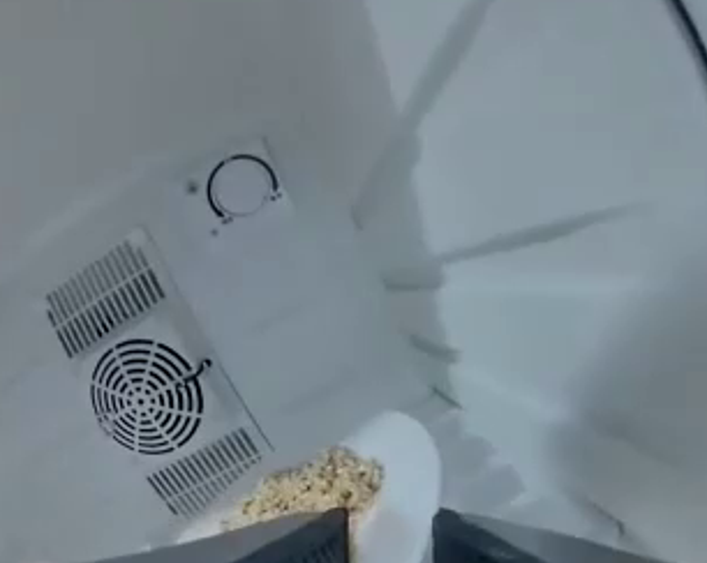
The surface at (479, 153) lies at roughly three inches from the camera.
The Euclidean distance from the surface at (206, 492) to the surface at (326, 365) measures five inches.
Along the camera's viewing axis, the surface at (326, 365) is nine inches out.
